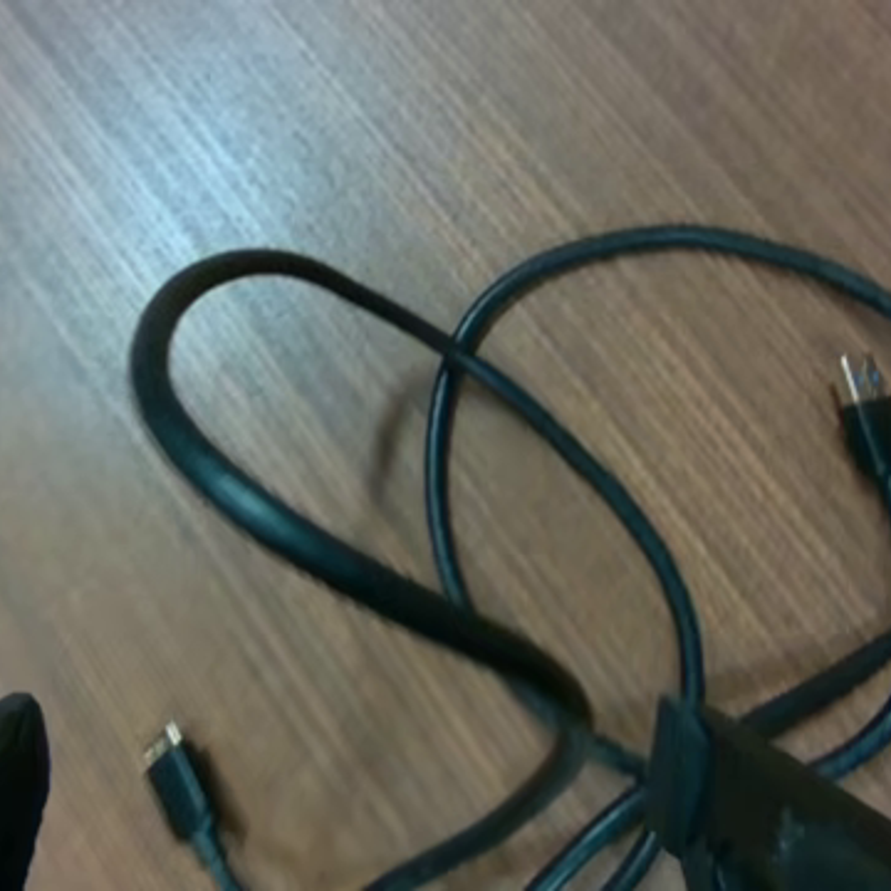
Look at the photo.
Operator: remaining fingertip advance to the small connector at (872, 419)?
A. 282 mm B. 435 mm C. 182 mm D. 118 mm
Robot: D
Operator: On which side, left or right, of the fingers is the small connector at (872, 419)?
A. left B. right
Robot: B
